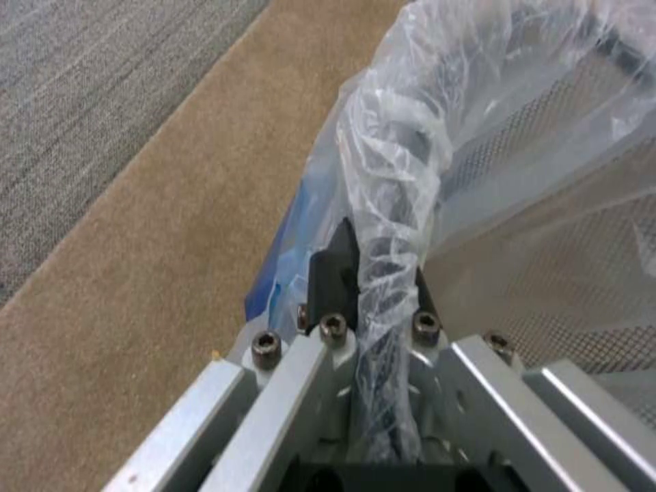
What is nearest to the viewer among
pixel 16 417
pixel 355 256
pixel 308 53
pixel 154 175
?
pixel 355 256

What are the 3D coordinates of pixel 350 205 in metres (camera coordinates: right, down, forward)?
(0.009, -0.011, 0.123)

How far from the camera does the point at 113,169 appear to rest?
1.502ft

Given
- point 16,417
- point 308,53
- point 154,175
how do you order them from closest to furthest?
point 16,417, point 154,175, point 308,53

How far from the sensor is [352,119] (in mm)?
128

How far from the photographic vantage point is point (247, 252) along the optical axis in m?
0.446

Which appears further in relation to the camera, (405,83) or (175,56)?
(175,56)

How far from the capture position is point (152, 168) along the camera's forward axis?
0.469 metres

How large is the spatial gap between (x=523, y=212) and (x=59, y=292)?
1.538 ft

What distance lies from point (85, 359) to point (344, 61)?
543 millimetres

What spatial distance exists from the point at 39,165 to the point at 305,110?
15.08 inches

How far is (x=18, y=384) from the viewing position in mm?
342

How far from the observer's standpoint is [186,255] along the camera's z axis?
0.429 m

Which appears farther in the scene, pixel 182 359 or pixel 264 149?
pixel 264 149

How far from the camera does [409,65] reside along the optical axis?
0.127 meters

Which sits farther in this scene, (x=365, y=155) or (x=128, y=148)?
(x=128, y=148)

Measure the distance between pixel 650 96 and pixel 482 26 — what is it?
7.7cm

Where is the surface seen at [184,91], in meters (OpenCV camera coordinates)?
(-0.230, -0.188, 0.534)

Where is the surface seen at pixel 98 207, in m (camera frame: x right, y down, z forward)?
(-0.300, -0.039, 0.432)

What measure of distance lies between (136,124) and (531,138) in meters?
0.518

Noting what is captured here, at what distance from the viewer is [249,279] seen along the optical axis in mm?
432

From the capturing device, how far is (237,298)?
42.0 cm

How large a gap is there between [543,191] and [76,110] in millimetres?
588
